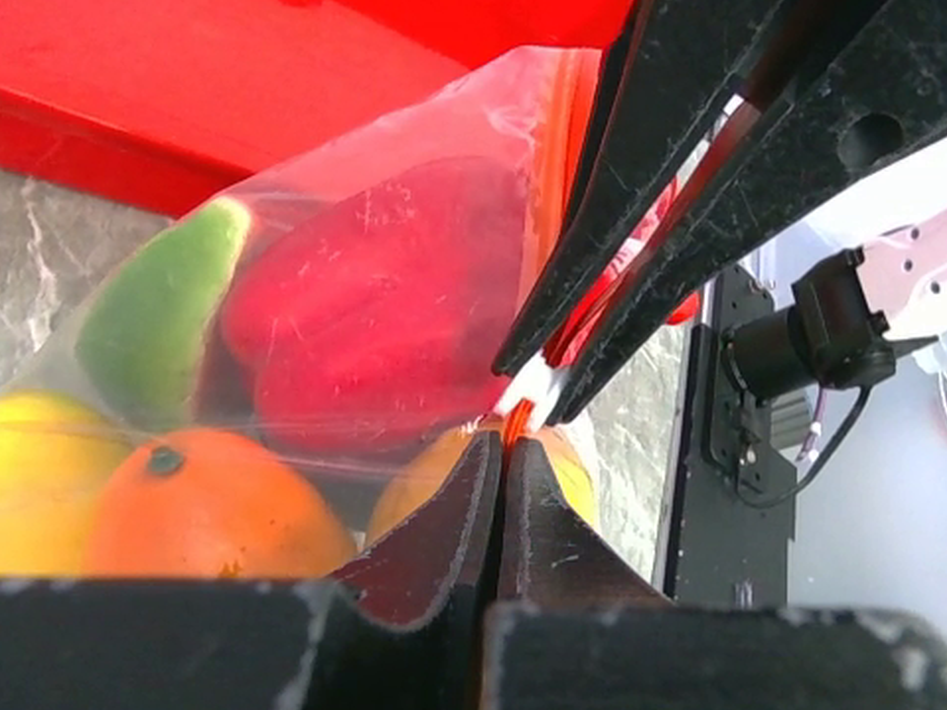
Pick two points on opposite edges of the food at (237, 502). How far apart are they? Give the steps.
True size: about 4.7 cm
Opposite edges: (99, 502), (322, 502)
Size in the image = 322 - 99 = 223 px
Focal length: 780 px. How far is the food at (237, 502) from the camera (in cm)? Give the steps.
Depth = focal length * true size / size in the image = 780 * 4.7 / 223 = 16.4 cm
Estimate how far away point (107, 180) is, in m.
0.314
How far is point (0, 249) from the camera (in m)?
0.297
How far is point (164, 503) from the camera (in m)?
0.156
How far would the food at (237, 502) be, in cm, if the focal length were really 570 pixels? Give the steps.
Depth = focal length * true size / size in the image = 570 * 4.7 / 223 = 12.0 cm
